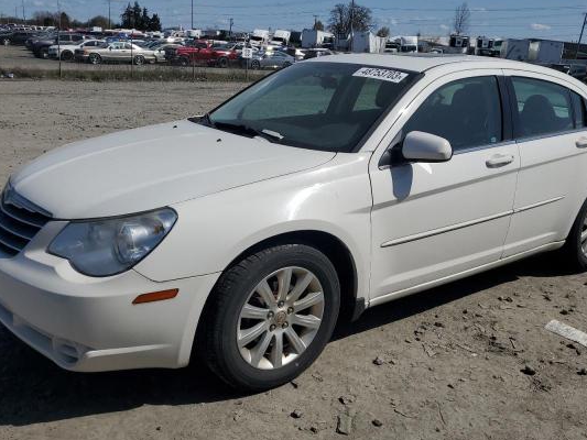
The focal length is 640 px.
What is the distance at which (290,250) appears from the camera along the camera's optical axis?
10.3 ft

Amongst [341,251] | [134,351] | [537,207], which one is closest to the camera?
[134,351]

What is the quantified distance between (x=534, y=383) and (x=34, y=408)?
2615 mm

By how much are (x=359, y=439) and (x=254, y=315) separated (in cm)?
77

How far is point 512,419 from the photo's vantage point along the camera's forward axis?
316cm

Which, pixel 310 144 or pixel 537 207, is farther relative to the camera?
pixel 537 207

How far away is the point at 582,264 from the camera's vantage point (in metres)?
5.15

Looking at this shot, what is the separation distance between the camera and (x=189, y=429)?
2982 mm

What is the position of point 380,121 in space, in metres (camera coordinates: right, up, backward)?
(0.49, 0.56, -3.65)

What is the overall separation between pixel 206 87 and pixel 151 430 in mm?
22694

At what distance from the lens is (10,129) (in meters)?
11.2

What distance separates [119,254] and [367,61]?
2.35 metres

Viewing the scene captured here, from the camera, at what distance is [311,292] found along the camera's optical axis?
336cm

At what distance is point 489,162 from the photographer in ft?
13.2

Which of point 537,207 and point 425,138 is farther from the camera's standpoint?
point 537,207

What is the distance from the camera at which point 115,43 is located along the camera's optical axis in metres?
40.5

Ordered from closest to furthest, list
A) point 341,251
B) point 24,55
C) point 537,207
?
point 341,251, point 537,207, point 24,55

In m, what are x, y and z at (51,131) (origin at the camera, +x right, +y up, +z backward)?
(-4.13, 1.51, -11.13)

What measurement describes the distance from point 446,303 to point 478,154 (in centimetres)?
116

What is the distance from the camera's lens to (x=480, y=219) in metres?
4.06

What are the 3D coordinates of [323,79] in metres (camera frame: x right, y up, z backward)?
(0.20, 0.96, -4.40)

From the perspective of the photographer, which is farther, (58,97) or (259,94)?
(58,97)

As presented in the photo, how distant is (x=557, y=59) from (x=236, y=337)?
51030mm
